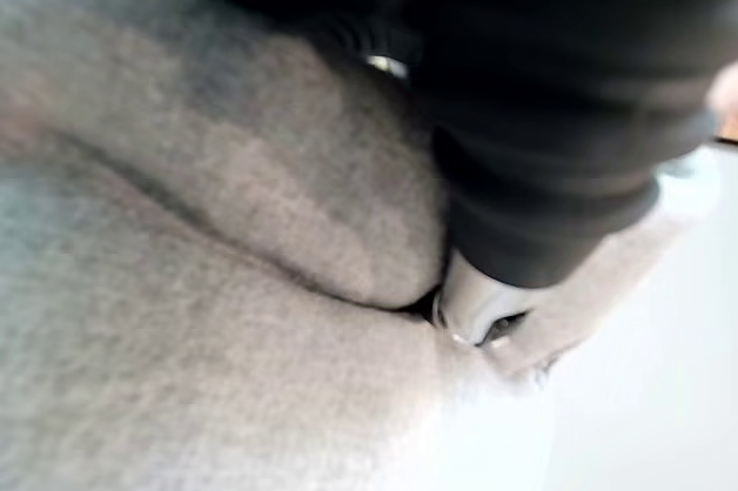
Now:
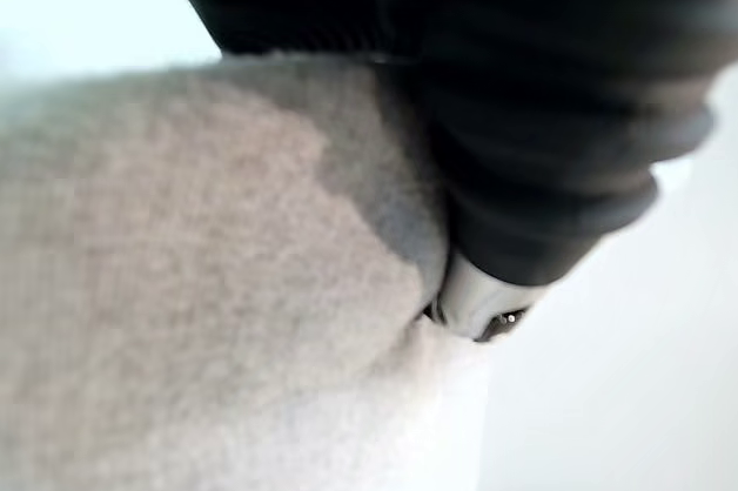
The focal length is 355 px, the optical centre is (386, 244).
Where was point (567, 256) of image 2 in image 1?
on the gripper
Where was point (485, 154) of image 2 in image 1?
on the gripper
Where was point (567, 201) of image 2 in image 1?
on the gripper
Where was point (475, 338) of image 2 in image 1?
on the gripper
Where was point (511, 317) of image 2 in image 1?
on the gripper
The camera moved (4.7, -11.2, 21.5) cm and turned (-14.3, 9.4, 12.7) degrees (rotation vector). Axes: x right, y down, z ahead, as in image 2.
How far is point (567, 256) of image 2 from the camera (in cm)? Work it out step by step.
Same point in image 1: it moves with the camera, so can't triangulate
Depth by eye ≈ 7.1 cm
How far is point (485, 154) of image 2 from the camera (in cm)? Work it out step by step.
Same point in image 1: it moves with the camera, so can't triangulate
Depth by eye ≈ 6.2 cm
